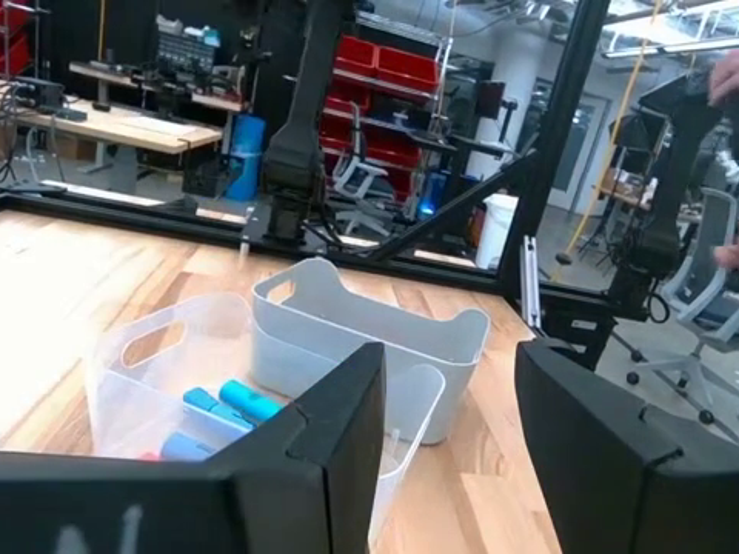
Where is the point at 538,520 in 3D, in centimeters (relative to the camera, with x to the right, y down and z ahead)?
(11.9, 17.3, 34.0)

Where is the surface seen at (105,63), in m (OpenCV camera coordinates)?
(-2.038, -1.654, 4.024)

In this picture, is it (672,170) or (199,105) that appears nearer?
(672,170)

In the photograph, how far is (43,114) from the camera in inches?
69.14

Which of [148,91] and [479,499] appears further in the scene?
[148,91]

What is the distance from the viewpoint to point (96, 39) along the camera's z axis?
399.9 cm

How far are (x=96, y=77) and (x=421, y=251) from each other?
392.0cm

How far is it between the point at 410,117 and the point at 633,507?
13.225 feet

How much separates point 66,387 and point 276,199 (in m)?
0.422

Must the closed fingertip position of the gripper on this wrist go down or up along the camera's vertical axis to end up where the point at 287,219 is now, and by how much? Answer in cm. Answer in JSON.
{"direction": "up", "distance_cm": 10.5}

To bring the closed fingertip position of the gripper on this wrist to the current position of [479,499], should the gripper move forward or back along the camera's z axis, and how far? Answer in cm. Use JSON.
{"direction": "forward", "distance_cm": 24.2}

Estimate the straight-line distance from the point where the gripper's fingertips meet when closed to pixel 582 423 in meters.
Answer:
0.038

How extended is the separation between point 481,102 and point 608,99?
50.68 inches

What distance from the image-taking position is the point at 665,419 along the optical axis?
0.218ft

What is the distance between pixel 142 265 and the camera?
0.620m

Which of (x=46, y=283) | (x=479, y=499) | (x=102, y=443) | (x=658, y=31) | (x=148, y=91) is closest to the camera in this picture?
(x=102, y=443)

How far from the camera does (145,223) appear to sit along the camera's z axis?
735mm

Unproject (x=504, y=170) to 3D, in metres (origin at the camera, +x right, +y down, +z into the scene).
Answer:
(0.205, -0.162, 0.744)

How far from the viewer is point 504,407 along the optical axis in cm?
47.7

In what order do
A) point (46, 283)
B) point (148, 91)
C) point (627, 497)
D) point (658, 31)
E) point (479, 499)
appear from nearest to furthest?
1. point (627, 497)
2. point (479, 499)
3. point (46, 283)
4. point (148, 91)
5. point (658, 31)

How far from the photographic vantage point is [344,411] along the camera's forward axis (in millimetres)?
73

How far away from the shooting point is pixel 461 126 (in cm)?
379.8

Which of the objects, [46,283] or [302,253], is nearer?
[46,283]

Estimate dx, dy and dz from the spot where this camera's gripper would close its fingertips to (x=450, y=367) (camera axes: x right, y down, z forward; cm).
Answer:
(3.9, 4.4, 24.4)

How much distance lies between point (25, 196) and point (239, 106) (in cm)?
351.5

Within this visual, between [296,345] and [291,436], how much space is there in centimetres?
33.3

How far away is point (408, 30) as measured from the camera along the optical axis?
4068 mm
